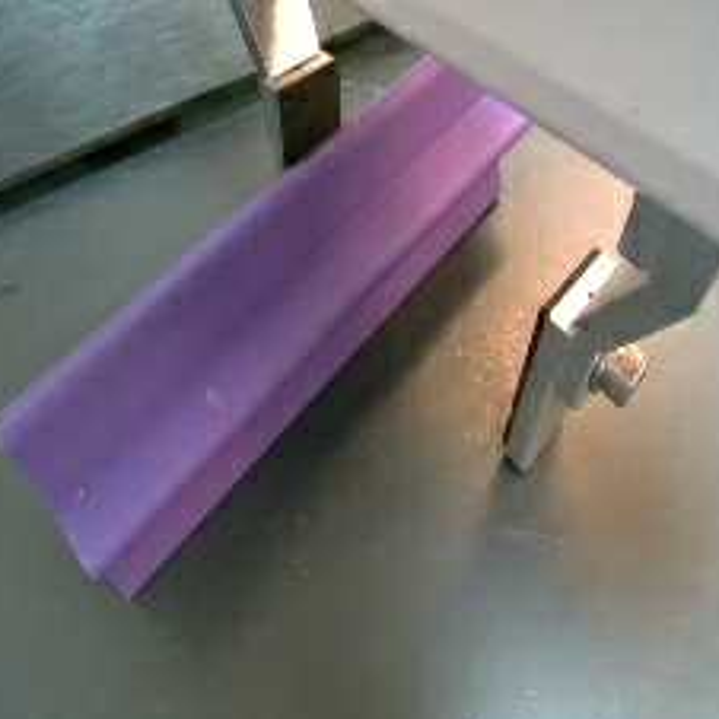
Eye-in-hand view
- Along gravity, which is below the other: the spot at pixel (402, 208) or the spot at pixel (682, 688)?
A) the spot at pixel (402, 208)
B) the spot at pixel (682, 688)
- B
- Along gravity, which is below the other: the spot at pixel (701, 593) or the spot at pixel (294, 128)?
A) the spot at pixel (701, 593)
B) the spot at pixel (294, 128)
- A
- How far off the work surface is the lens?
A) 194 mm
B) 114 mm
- B
